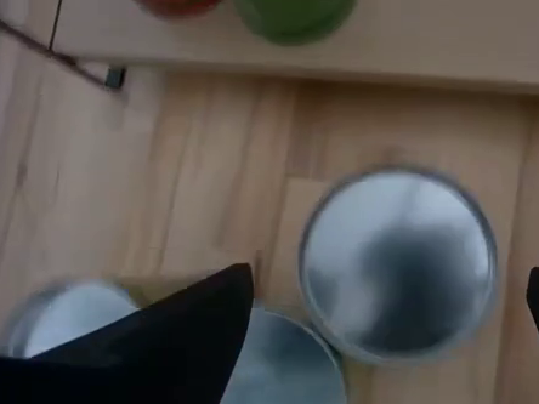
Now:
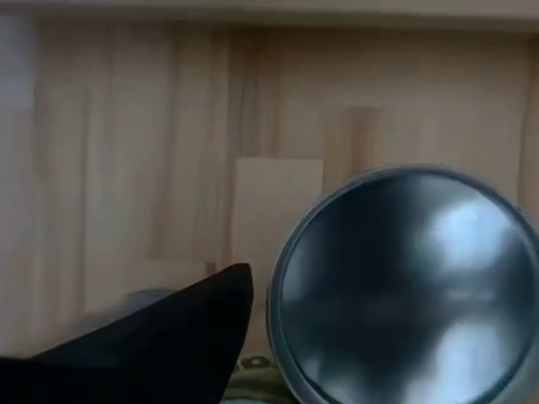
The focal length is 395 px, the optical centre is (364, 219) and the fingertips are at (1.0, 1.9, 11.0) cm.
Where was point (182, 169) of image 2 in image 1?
[248, 183]
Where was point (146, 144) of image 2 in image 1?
[224, 163]
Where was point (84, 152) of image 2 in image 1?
[179, 165]
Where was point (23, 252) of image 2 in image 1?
[124, 230]
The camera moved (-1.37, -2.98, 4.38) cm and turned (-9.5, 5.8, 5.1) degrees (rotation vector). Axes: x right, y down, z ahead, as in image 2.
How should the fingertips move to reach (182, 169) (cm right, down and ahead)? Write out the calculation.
In image 1: (248, 183)
Lens distortion: small
Without the rotation = (248, 183) rotated by (9.5, -5.8, -5.1) degrees = (193, 126)
Parallax in y = 126 − 169 = -43 px
Pixels from centre = 126 − 219 = -93 px
Depth = (focal length × move down − pixels from centre × move ahead) / parallax = (395 × (-2.98) − (-93) × 4.38) / (-43) = (-1177.1 − (-407.34)) / (-43) = -769.76 / (-43) = 17.9 cm
Right of the camera = (x − centre x) × depth / focal length = (182 − 364) × 17.9 / 395 = -8.2 cm
Down from the camera = (y − centre y) × depth / focal length = (169 − 219) × 17.9 / 395 = -2.3 cm
From the fingertips = (right, down, depth) − fingertips = (-8.2, -2.3, 17.9) − (1.0, 1.9, 11.0) = (-9.2, -4.2, 6.9) cm
Is that point where the fingertips would close? no
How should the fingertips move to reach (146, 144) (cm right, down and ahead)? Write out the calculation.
In image 1: (224, 163)
Lens distortion: small
Without the rotation = (224, 163) rotated by (9.5, -5.8, -5.1) degrees = (163, 106)
Parallax in y = 106 − 144 = -38 px
Pixels from centre = 106 − 219 = -113 px
Depth = (focal length × move down − pixels from centre × move ahead) / parallax = (395 × (-2.98) − (-113) × 4.38) / (-38) = (-1177.1 − (-494.94)) / (-38) = -682.16 / (-38) = 18.0 cm
Right of the camera = (x − centre x) × depth / focal length = (146 − 364) × 18.0 / 395 = -9.9 cm
Down from the camera = (y − centre y) × depth / focal length = (144 − 219) × 18.0 / 395 = -3.4 cm
From the fingertips = (right, down, depth) − fingertips = (-9.9, -3.4, 18.0) − (1.0, 1.9, 11.0) = (-10.9, -5.3, 7.0) cm
Is that point where the fingertips would close? no
